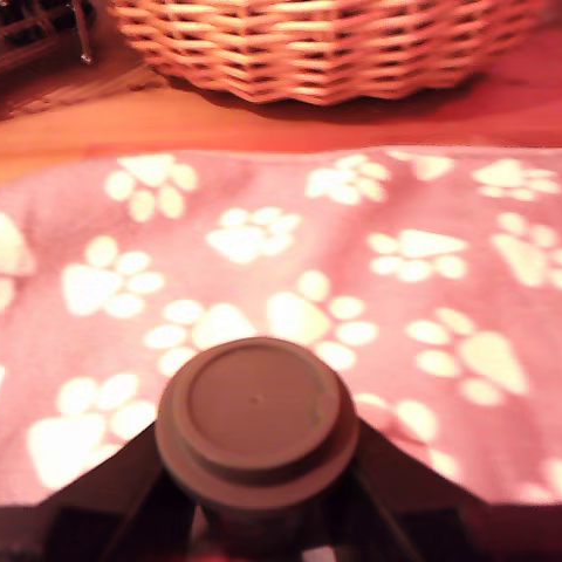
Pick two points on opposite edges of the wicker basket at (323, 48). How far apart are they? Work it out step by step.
Physical size: about 17.1 cm
Opposite edges: (142, 52), (501, 52)
Size in the image = 501 - 142 = 359 px
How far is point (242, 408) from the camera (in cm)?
8.8
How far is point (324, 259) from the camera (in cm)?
17.7
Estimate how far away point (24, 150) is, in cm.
24.3
